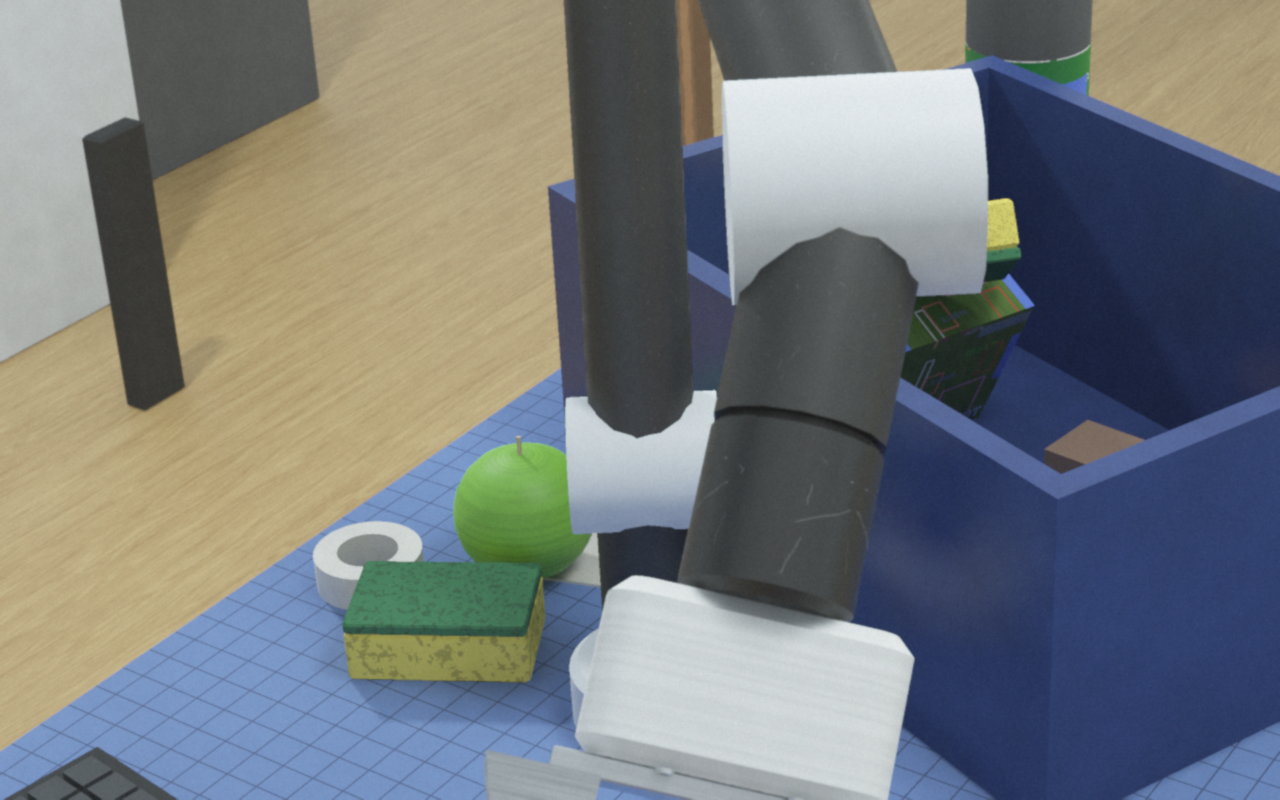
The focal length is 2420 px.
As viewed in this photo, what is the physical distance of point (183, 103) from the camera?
11.886 feet

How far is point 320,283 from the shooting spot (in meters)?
3.27

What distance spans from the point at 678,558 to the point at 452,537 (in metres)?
0.24

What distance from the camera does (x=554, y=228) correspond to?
4.180 ft

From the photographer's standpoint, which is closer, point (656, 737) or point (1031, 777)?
point (656, 737)

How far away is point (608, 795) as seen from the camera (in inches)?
42.87

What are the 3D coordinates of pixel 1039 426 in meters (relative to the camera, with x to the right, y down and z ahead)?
(0.224, 0.015, 1.355)

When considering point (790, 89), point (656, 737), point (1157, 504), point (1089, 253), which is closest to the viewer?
point (656, 737)

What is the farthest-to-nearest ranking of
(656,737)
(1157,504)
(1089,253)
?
(1089,253)
(1157,504)
(656,737)

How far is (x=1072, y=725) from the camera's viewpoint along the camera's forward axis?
40.42 inches

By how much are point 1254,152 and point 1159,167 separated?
2.31m

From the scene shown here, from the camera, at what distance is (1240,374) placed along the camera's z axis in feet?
4.20

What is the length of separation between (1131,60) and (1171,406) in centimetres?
261.8

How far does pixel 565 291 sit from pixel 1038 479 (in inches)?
14.84

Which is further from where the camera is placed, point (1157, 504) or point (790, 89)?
point (1157, 504)

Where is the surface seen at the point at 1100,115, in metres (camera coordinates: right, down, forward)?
(0.250, -0.155, 1.315)

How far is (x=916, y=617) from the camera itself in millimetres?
1082

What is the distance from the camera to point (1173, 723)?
1.07m

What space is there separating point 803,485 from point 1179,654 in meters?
0.49

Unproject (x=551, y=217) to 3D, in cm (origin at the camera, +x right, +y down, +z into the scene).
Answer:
(-4.7, -9.6, 127.3)

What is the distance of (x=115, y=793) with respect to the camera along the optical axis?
1.08m

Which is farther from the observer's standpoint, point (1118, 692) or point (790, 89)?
point (1118, 692)

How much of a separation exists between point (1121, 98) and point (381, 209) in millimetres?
1150
